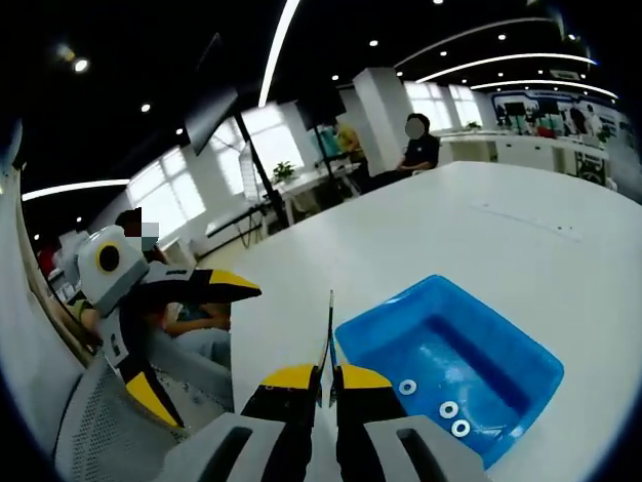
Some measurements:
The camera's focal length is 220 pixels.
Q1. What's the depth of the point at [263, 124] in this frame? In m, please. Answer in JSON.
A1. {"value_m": 3.85}

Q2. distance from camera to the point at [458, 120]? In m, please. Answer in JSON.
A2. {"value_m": 4.37}

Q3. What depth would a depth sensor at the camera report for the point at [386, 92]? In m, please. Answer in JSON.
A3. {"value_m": 3.14}

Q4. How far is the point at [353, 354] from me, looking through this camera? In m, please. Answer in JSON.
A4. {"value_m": 0.17}

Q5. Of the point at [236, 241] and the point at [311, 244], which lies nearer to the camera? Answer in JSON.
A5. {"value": "point at [311, 244]"}

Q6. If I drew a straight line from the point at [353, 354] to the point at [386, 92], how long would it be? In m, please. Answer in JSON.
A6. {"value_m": 4.25}

